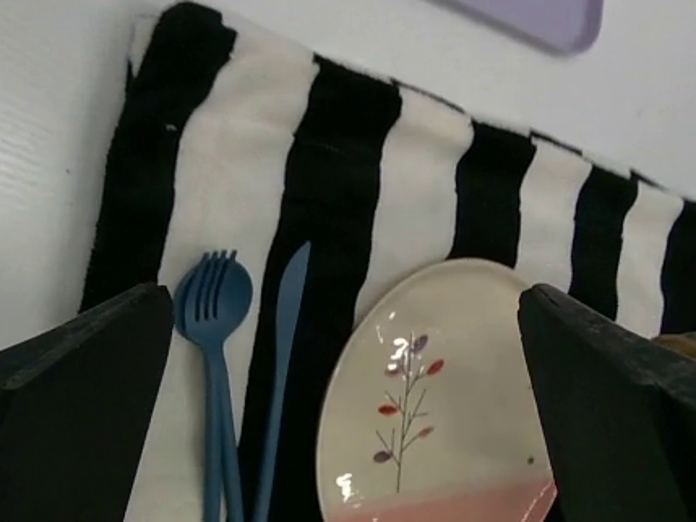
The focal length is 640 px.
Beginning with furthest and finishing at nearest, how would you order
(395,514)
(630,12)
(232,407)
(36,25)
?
(630,12) → (395,514) → (232,407) → (36,25)

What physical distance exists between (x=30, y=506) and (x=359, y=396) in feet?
0.907

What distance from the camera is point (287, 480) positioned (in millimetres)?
341

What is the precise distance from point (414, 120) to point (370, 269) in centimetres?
9.0

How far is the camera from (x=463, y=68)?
403 mm

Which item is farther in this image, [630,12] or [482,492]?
[630,12]

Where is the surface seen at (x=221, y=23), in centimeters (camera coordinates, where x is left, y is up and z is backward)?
(5.8, 11.0, -28.8)

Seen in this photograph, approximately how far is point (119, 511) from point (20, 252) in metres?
0.188

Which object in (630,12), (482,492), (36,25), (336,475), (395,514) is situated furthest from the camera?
(630,12)

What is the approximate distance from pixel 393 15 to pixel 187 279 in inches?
7.90

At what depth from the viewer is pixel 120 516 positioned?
126mm

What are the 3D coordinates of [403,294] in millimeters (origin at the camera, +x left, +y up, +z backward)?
(-32, -19, -373)

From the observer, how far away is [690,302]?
52.8 centimetres

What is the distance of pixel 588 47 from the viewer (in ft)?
1.501

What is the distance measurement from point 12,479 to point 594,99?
18.78 inches

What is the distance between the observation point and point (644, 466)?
86 mm

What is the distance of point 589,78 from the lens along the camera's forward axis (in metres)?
0.469

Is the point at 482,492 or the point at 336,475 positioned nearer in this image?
the point at 336,475

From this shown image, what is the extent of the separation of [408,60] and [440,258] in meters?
0.122

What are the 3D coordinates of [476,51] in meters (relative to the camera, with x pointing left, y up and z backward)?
(-0.085, 0.138, -0.408)

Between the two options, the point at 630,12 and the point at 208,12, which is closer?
the point at 208,12

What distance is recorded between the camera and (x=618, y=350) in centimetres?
9.8

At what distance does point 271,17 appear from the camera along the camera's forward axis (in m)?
0.332
